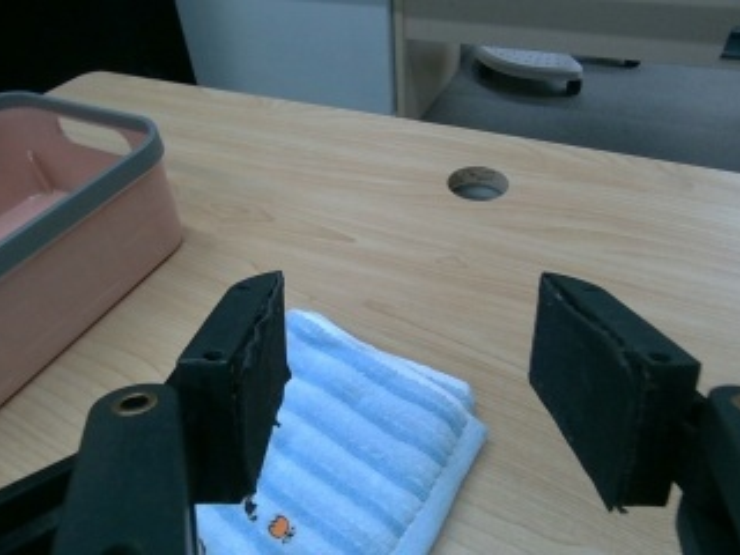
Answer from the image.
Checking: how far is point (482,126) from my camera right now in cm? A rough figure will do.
Approx. 164 cm.
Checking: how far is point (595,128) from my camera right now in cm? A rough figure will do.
Approx. 158 cm.
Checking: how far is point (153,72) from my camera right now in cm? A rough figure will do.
Approx. 153 cm.
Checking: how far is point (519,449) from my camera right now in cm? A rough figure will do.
Approx. 25 cm.
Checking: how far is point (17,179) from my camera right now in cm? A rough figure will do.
Approx. 42 cm.
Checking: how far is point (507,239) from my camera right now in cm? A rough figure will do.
Approx. 36 cm.
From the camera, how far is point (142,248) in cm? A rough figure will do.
Approx. 34 cm.
